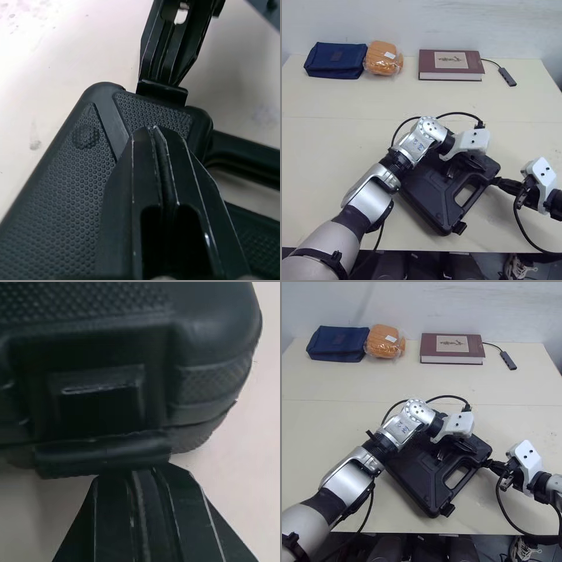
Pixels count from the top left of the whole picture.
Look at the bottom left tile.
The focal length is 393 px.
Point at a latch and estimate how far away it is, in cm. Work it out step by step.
Pixel: (100, 453)
Opposite edges: (32, 463), (170, 445)
Apparent size = √((170 - 32)² + (463 - 445)²) = 139 px
Physical size ≈ 2.9 cm
Depth = focal length · physical size / apparent size = 393 · 2.9 / 139 = 8.2 cm
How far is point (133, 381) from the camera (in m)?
0.075
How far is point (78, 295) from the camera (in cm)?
7.0
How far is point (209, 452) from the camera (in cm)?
12.1
